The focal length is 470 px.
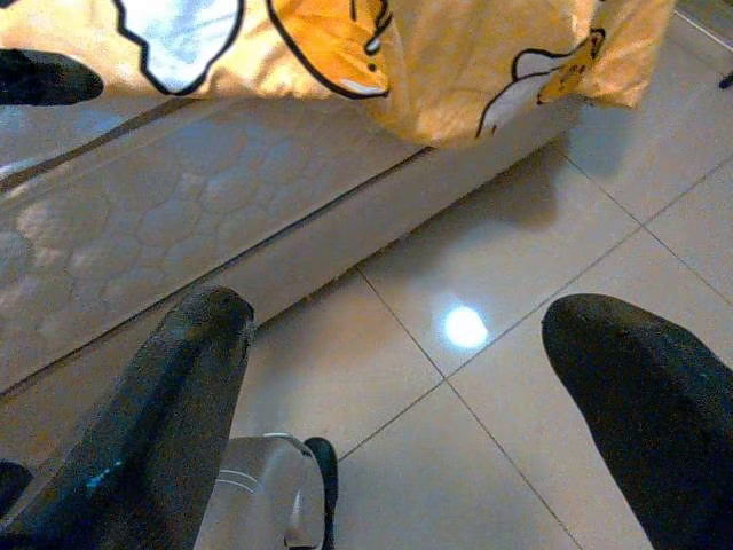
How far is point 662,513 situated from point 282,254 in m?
0.606

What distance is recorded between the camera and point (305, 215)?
607 millimetres

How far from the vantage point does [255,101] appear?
416mm

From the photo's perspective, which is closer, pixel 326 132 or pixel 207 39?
pixel 207 39

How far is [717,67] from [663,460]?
4.476ft

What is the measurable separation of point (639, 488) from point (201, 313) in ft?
0.266

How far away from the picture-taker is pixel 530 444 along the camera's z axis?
73.3cm

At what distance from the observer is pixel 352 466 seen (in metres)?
0.714

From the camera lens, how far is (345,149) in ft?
1.814

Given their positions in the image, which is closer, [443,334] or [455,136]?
[455,136]

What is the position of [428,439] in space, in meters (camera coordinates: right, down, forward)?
(0.103, 0.262, 0.734)

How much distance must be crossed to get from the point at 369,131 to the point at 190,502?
0.528m

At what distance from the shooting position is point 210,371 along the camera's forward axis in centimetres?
7.7

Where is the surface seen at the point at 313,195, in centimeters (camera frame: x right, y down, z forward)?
(-6.3, -9.7, 58.3)

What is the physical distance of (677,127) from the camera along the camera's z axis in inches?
39.38

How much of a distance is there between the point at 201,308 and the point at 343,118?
1.492 ft

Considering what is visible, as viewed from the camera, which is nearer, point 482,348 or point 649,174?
point 482,348

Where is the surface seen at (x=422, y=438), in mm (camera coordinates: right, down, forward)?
(92, 261, 735)

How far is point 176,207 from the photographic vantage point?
17.89 inches

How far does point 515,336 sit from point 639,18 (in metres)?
0.511

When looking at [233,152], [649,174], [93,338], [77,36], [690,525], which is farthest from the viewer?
[649,174]

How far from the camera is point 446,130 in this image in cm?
55.8

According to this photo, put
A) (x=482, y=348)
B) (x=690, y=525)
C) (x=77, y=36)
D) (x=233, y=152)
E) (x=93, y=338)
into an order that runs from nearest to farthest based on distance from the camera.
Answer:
1. (x=690, y=525)
2. (x=77, y=36)
3. (x=233, y=152)
4. (x=93, y=338)
5. (x=482, y=348)
